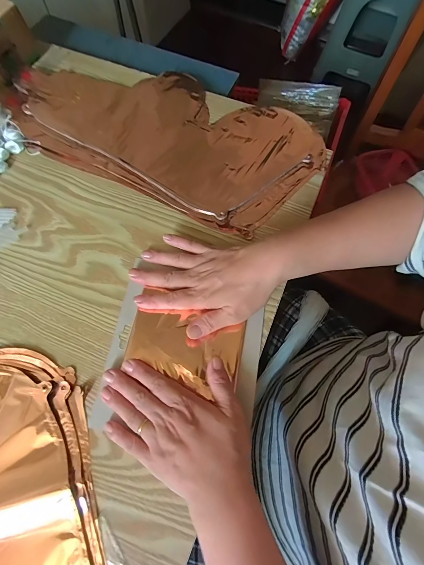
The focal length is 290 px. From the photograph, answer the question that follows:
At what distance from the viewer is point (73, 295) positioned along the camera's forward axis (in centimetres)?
34.7

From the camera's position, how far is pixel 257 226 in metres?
0.378

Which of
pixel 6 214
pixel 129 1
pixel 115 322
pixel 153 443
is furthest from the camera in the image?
pixel 129 1

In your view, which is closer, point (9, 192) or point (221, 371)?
point (221, 371)

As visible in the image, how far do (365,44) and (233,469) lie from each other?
8.904 feet

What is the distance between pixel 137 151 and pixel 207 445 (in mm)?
380

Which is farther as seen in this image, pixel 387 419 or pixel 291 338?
pixel 291 338

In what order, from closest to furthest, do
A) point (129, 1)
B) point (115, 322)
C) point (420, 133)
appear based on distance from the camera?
1. point (115, 322)
2. point (420, 133)
3. point (129, 1)

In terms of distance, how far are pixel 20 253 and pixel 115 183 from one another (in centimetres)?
15.3

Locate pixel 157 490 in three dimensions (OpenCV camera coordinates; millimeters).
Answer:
(-52, 200, 278)

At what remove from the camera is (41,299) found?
34.5 centimetres

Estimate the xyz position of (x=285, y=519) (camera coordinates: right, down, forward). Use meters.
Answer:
(0.085, 0.274, 0.334)

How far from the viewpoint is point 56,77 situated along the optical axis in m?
0.461

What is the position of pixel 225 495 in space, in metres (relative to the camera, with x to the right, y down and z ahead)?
(0.011, 0.169, 0.229)

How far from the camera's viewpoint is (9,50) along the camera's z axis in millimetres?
446

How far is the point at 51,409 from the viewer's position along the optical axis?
0.297 metres

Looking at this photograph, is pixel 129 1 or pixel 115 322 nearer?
pixel 115 322

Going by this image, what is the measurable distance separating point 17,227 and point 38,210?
34mm

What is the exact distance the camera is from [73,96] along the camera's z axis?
1.455ft

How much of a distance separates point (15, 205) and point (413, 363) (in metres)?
0.489

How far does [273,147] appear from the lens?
0.437 metres

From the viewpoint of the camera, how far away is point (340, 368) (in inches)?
14.69

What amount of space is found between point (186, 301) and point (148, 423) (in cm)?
12.7
